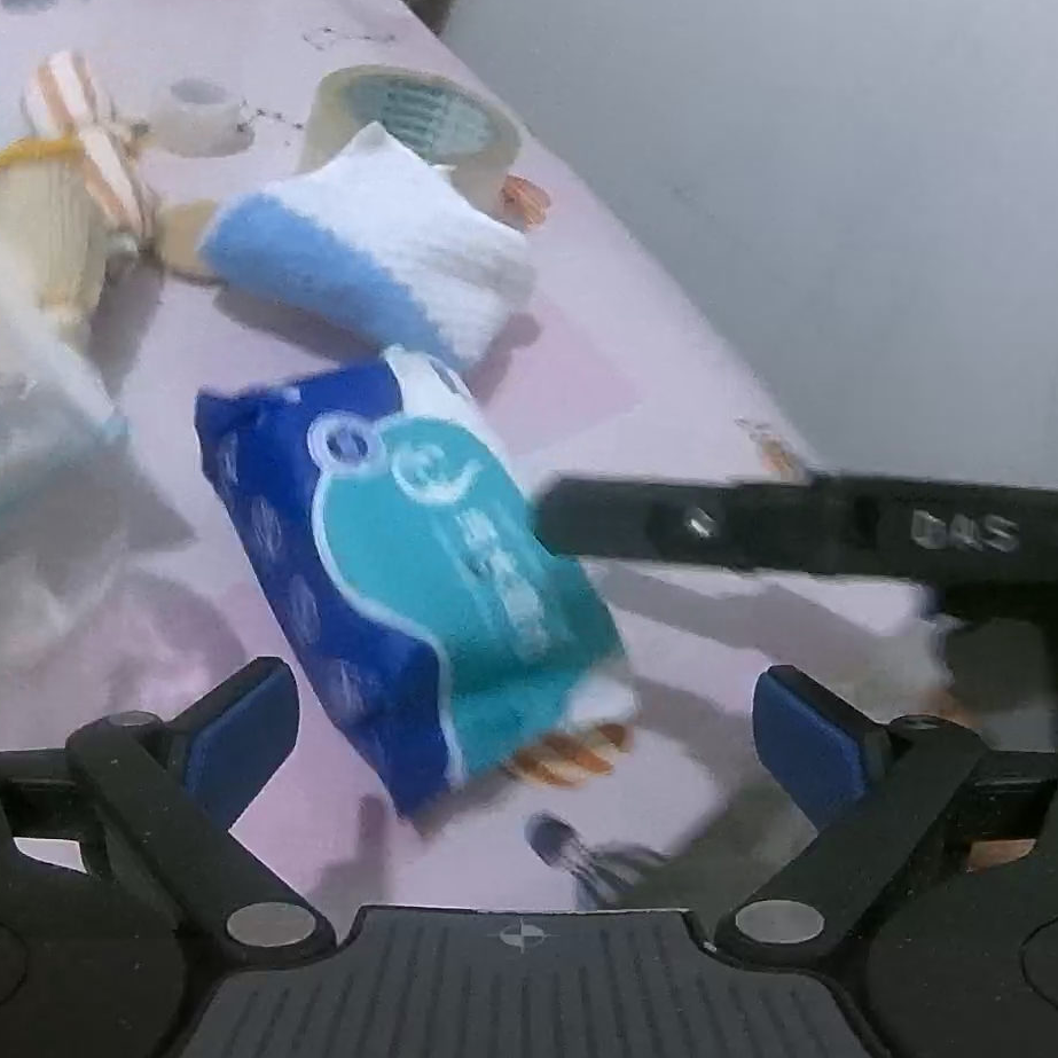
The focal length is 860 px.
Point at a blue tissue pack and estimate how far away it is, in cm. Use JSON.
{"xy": [444, 637], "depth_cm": 19.6}
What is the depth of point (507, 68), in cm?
105.7
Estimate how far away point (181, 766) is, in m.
0.10
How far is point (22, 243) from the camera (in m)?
0.23
